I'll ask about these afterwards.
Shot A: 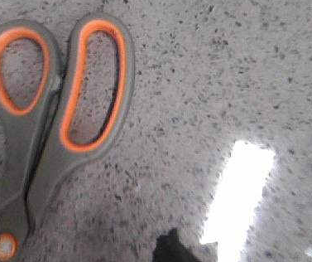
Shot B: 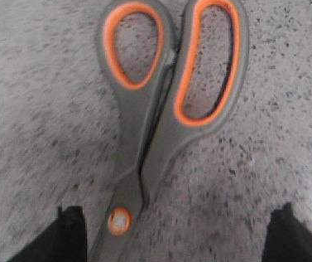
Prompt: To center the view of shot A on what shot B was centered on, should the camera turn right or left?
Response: left

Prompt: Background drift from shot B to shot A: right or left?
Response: left

